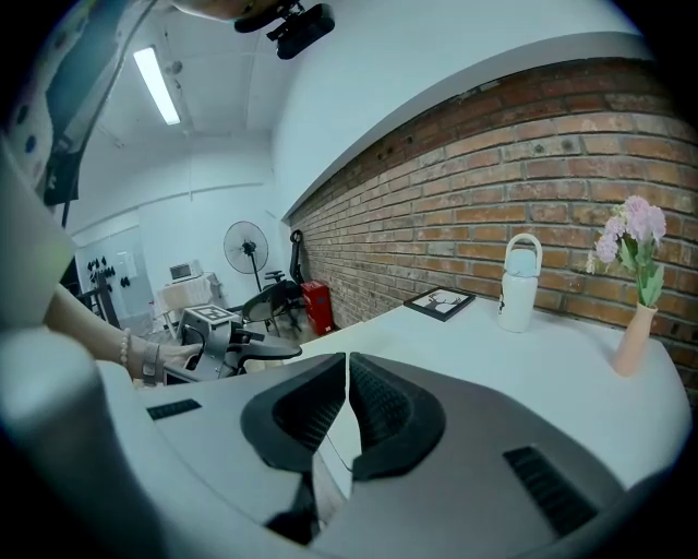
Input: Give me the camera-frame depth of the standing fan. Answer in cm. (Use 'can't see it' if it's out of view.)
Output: Roughly 220 cm from the viewpoint.
